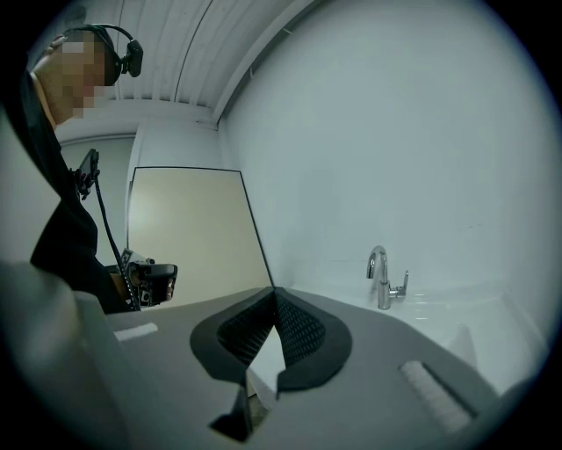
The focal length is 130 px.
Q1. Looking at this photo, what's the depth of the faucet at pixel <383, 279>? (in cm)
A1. 39.4 cm

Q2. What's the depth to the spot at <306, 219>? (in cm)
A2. 72.6 cm

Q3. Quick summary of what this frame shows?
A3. A fisheye view over a gripper with dark textured fingers, with a person in dark clothes wearing head-mounted gear on the left and a chrome faucet by a white basin on the right.

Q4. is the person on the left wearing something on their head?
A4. Yes, they have a head-mounted device on.

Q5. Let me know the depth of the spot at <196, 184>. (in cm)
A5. 93.3 cm

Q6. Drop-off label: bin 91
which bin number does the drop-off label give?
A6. Bin 91

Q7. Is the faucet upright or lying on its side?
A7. The faucet is standing upright.

